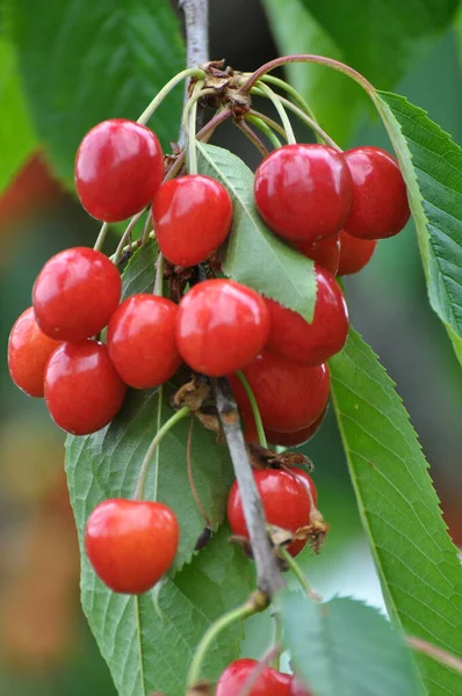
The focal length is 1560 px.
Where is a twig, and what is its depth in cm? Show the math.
Pixel: (248, 491)
Edges: (221, 377), (272, 593)
Span in pixels = sqrt((272 - 221)^2 + (593 - 377)^2) = 222 px
Real span ≈ 4.8 cm
Distance from the camera = focal length * real span / span in pixels = 1560 * 4.8 / 222 = 33.7 cm
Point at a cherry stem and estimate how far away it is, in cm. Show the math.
Pixel: (221, 626)
Edges: (186, 688), (260, 592)
Span in pixels = sqrt((260 - 186)^2 + (688 - 592)^2) = 121 px
Real span ≈ 2.4 cm
Distance from the camera = focal length * real span / span in pixels = 1560 * 2.4 / 121 = 30.9 cm
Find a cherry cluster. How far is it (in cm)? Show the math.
Pixel: (203, 323)
Edges: (87, 550), (296, 146)
Span in pixels = sqrt((296 - 87)^2 + (550 - 146)^2) = 455 px
Real span ≈ 10.5 cm
Distance from the camera = focal length * real span / span in pixels = 1560 * 10.5 / 455 = 36.0 cm
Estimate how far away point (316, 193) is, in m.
0.356
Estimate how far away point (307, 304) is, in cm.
34.8
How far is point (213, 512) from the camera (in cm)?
37.3
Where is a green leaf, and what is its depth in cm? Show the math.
Pixel: (258, 240)
Edges: (200, 143), (307, 319)
Span in pixels = sqrt((307 - 200)^2 + (319 - 143)^2) = 206 px
Real span ≈ 4.7 cm
Distance from the camera = focal length * real span / span in pixels = 1560 * 4.7 / 206 = 35.6 cm
